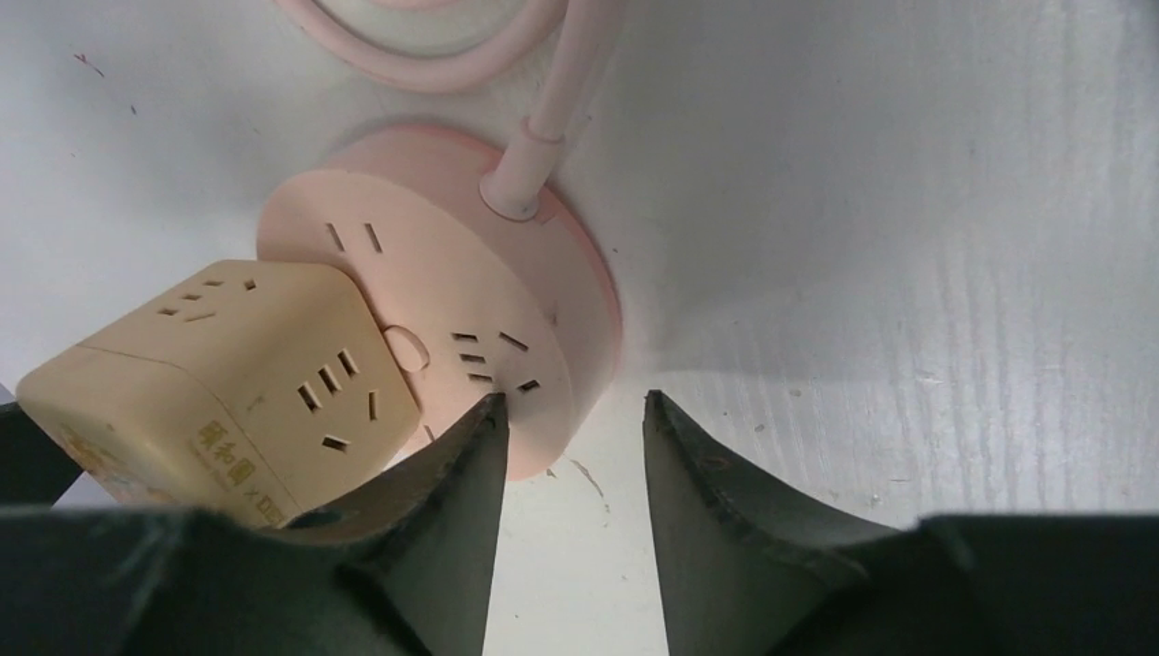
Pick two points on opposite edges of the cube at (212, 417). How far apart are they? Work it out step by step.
Actual size ≈ 7.1 cm
Edges: (101, 483), (375, 323)
Size in pixels = √((375 - 101)² + (483 - 323)²) = 317 px
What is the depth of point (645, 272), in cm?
14.9
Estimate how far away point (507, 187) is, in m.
0.130
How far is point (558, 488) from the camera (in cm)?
22.3
